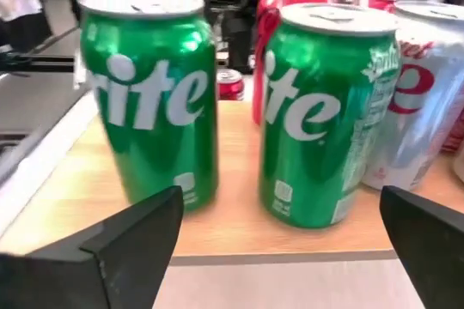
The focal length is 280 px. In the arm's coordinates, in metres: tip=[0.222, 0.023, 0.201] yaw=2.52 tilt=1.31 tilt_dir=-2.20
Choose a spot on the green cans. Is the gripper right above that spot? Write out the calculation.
Green cans: pixel (323, 112)
Spot straight below the gripper: (270, 298)
Error right in the picture ≈ 0.019 m
Error up in the picture ≈ 0.037 m
Picture right, in the arm's axes = (cos(yaw), sin(yaw)) = (cos(2.52), sin(2.52)) = (-0.813, 0.582)
Picture up, in the arm's axes = (-sin(yaw), cos(yaw)) = (-0.582, -0.813)
Move = error right * picture right + error up * picture up = 0.019 * (-0.813, 0.582) + 0.037 * (-0.582, -0.813) = (-0.037, -0.019) m
Goal = tip + move = (0.222, 0.023) + (-0.037, -0.019) = (0.185, 0.004) m
Length of the move = sqrt((-0.037)^2 + (-0.019)^2) = 0.042 m
Lined up (within 0.02 m)? 0.042 >= 0.02, so no
